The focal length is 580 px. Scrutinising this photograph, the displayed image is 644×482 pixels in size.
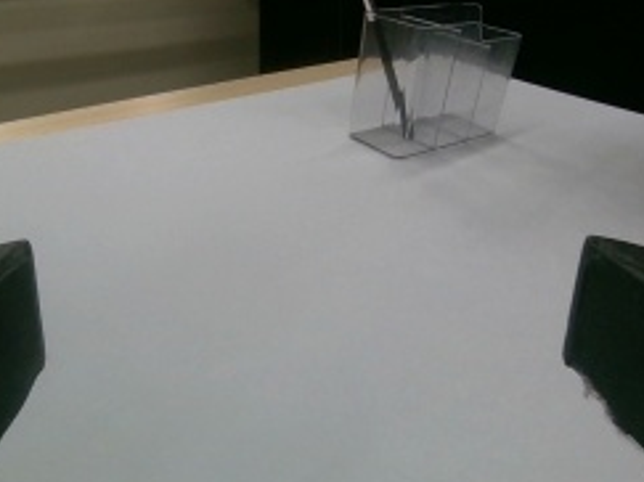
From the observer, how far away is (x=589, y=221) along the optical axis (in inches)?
15.75

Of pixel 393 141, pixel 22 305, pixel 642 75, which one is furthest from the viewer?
pixel 642 75

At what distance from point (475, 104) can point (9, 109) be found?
52.61 inches

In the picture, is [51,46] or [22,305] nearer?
[22,305]

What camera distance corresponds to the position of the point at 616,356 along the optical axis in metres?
0.088

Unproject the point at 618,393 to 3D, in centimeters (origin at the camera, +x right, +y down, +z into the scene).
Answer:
(4.1, 2.2, 8.8)

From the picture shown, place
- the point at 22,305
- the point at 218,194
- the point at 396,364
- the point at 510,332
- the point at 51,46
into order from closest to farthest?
1. the point at 22,305
2. the point at 396,364
3. the point at 510,332
4. the point at 218,194
5. the point at 51,46

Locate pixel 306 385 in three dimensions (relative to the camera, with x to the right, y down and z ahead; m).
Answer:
(-0.007, 0.060, 0.242)

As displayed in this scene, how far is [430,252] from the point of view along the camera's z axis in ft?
1.126

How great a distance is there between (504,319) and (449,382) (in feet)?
0.197

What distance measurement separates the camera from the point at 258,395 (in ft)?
0.763

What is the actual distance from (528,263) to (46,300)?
0.263 m

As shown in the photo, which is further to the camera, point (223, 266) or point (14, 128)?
point (14, 128)

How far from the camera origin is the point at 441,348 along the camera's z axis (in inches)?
10.77

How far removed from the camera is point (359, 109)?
46.6cm

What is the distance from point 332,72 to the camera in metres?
0.707

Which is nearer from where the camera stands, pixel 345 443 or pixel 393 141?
pixel 345 443

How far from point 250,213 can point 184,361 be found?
13.6 cm

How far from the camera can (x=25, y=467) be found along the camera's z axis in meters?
0.189

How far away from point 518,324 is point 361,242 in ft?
0.315

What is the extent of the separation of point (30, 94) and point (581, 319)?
63.47 inches

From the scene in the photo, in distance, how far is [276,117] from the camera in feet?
1.664

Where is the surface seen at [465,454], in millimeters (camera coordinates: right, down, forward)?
(52, 79, 224)
